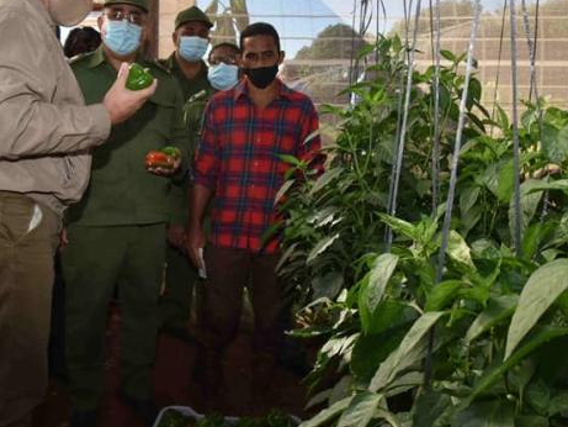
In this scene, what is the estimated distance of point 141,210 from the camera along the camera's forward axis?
3.62 meters

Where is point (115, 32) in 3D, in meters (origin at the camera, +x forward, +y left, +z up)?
(3.48, 0.77, 0.83)

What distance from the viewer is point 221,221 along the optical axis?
3.96m

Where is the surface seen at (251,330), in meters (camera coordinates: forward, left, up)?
(5.49, 0.23, -0.83)

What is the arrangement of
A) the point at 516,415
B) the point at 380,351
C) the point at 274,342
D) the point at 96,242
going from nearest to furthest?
the point at 516,415, the point at 380,351, the point at 96,242, the point at 274,342

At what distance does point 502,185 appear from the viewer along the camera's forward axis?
162cm

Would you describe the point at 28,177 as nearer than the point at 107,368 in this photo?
Yes

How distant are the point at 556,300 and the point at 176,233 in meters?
3.12

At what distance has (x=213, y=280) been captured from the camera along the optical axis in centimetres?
403

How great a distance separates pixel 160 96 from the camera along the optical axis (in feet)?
12.3

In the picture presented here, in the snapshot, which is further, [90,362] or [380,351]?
[90,362]

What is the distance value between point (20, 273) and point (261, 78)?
1.91 m

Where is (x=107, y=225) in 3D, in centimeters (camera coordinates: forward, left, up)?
(356, 82, -5)

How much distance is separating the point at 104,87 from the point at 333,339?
2181 millimetres

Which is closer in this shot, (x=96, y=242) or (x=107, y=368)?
(x=96, y=242)

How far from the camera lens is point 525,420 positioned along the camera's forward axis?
111 centimetres

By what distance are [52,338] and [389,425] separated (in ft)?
11.1

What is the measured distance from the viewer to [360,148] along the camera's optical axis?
284 cm

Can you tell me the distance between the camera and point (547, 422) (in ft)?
3.63

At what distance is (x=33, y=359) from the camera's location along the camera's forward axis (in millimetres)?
2428

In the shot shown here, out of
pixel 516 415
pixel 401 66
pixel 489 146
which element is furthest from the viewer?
pixel 401 66

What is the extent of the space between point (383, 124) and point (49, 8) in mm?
1189

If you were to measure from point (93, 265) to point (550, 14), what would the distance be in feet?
15.3
